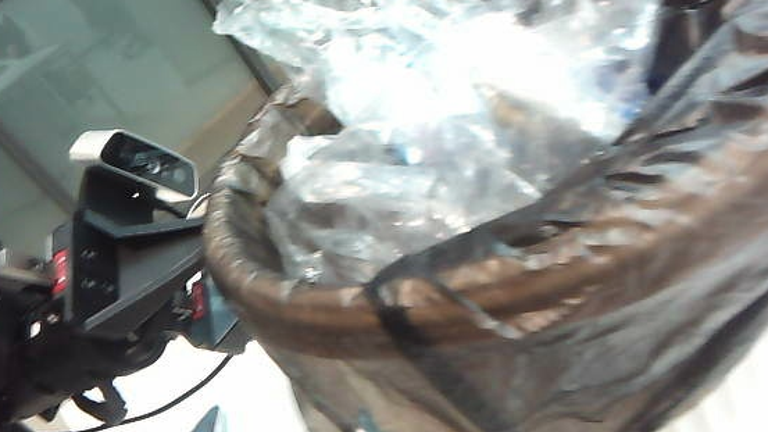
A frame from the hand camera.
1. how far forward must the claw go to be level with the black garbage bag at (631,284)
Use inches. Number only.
1.7
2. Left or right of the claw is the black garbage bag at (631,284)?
right
